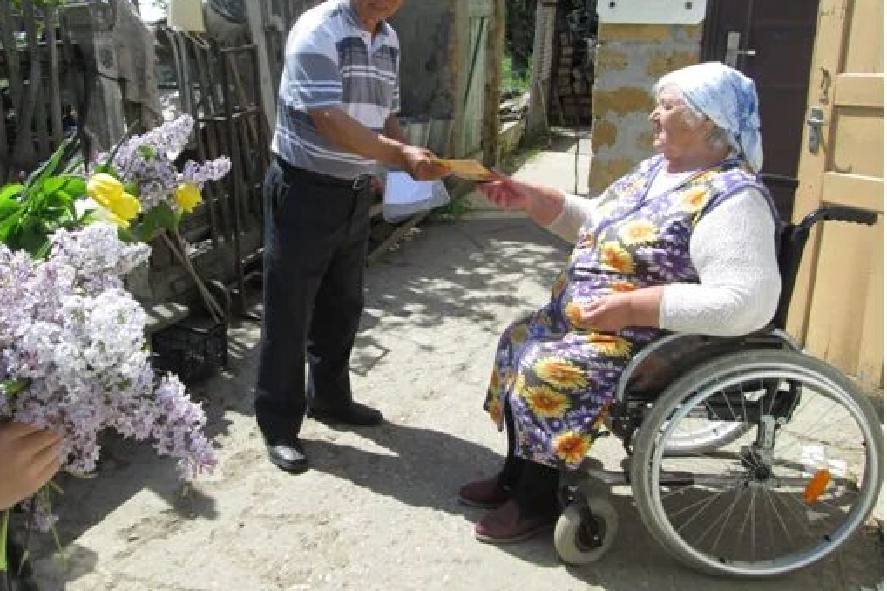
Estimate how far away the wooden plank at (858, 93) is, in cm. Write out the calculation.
Opposite edges: (833, 93), (883, 93)
Physical size ≈ 20.8 cm
Apparent size = 883 − 833 = 50 px
Focal length ≈ 810 px
Distance = focal length × physical size / apparent size = 810 × 20.8 / 50 = 337.0 cm
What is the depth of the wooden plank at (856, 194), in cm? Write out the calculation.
Opposite edges: (821, 188), (882, 195)
Physical size ≈ 26.1 cm
Apparent size = √((882 − 821)² + (195 − 188)²) = 61 px
Distance = focal length × physical size / apparent size = 810 × 26.1 / 61 = 346.6 cm
